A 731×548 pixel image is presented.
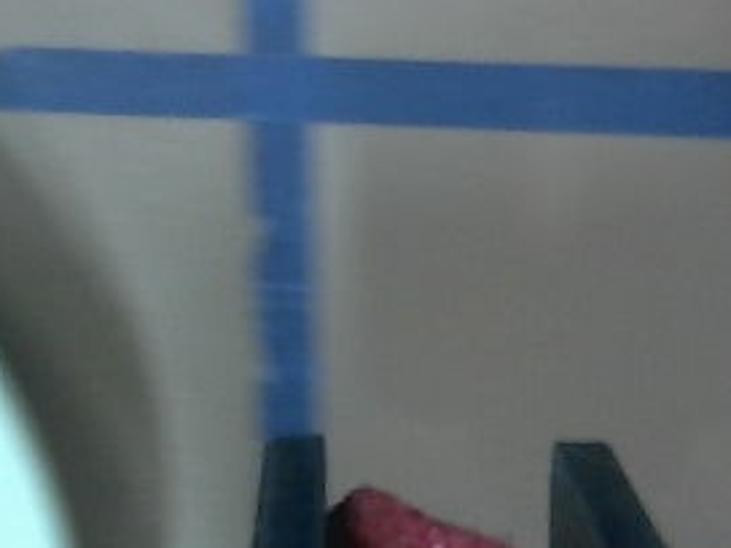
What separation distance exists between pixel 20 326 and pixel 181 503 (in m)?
0.038

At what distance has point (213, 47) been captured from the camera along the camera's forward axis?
180 mm

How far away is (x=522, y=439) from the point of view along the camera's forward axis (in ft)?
0.639

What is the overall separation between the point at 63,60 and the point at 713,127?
9.4 centimetres

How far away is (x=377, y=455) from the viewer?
7.80 inches

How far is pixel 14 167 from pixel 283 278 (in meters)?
0.044

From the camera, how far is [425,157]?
0.182 m

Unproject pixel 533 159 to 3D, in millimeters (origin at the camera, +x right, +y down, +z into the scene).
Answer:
(24, -16, 181)

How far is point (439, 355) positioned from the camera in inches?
7.55

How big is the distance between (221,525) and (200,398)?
22 mm

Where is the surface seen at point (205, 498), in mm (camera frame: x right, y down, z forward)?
(-26, 36, 203)

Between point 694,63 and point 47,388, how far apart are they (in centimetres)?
11.0

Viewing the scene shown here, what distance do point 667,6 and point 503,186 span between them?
0.034 m

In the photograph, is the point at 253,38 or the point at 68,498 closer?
the point at 253,38

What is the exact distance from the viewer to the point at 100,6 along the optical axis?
0.181 meters

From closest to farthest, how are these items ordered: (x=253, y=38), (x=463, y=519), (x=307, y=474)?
(x=307, y=474) < (x=253, y=38) < (x=463, y=519)

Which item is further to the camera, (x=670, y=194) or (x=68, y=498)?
(x=68, y=498)

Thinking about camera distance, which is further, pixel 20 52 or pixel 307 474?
pixel 20 52

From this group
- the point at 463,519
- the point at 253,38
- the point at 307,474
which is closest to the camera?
the point at 307,474

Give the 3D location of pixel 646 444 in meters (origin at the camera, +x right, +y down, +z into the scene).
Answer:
(0.043, 0.026, 0.192)

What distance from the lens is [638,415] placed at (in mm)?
191

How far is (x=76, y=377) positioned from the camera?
0.653ft

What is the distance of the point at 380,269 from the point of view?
0.618ft
